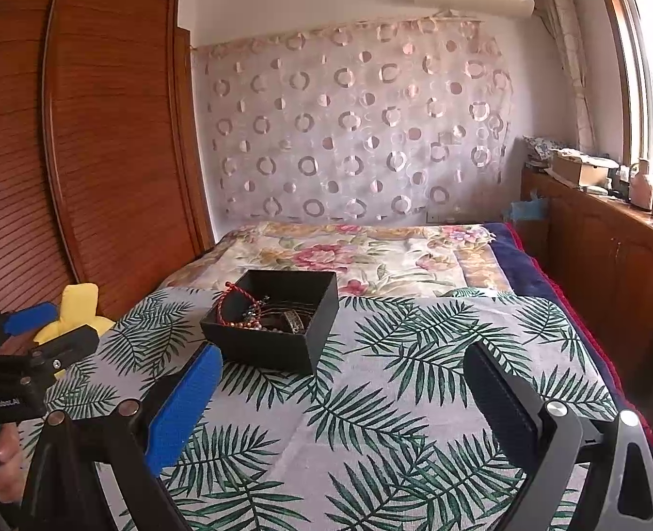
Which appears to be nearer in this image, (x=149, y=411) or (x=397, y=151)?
(x=149, y=411)

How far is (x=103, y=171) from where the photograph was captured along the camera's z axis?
2.674 feet

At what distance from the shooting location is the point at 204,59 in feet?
6.012

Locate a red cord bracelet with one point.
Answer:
(228,298)

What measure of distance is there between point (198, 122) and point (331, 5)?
4.557 feet

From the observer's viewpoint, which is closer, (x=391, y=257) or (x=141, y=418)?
(x=141, y=418)

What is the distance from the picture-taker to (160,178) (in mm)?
1136

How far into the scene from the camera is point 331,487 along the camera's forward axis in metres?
0.181

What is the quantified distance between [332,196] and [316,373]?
1.976 meters

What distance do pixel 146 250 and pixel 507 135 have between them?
7.533ft

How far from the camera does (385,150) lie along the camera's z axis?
1957 mm

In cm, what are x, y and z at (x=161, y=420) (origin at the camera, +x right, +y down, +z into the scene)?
(-4.5, 4.2, 6.4)

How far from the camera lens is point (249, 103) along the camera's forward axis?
195.8 centimetres

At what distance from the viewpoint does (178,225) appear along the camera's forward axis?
129.0 cm

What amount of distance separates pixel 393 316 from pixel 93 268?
38.85 inches

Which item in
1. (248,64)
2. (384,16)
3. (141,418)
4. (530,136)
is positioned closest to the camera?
(141,418)

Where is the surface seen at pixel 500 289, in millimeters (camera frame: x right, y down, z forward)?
(573, 81, 869)

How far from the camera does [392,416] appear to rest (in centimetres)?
23.7
